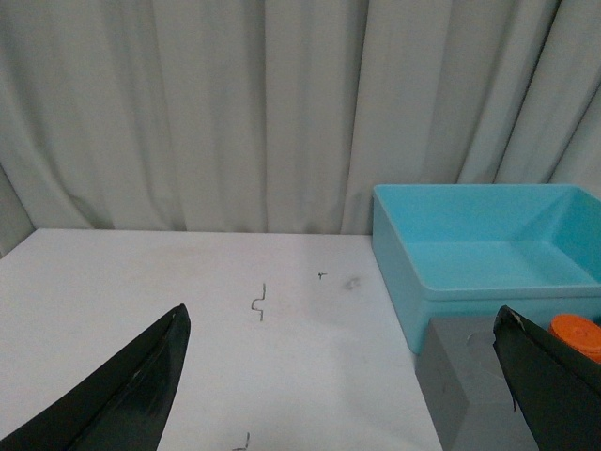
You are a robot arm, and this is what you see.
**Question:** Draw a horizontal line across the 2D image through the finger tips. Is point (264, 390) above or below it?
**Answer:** Point (264, 390) appears below the finger tips in the 2D image.

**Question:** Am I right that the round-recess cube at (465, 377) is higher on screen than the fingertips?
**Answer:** No.

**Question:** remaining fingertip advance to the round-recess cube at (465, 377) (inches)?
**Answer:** 4.6 inches in the pointing direction.

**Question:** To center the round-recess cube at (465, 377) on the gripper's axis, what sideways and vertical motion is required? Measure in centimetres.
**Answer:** The gripper should go 12.0 centimetres to the right and 17.5 centimetres down.

